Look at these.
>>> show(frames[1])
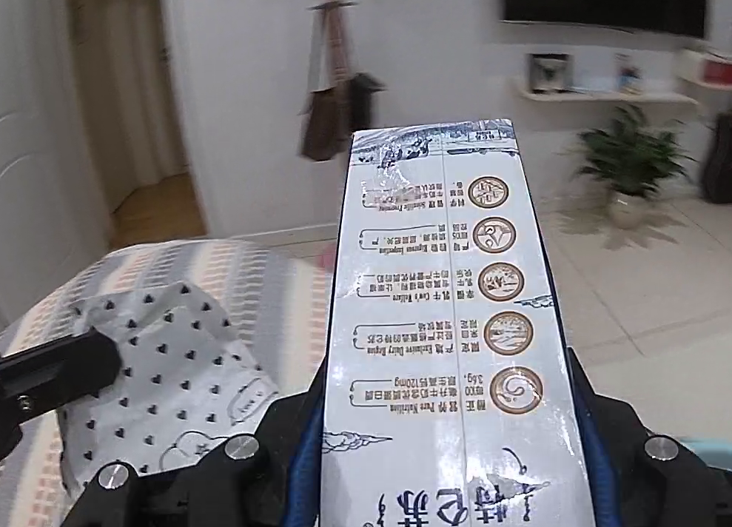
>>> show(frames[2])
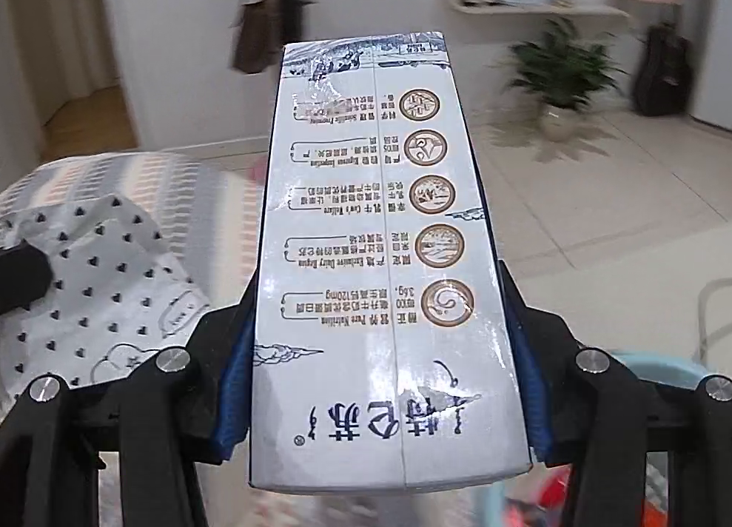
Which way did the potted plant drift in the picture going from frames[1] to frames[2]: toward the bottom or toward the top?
Toward the top.

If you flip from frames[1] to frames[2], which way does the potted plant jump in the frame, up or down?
Up.

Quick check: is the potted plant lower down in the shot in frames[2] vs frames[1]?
No.

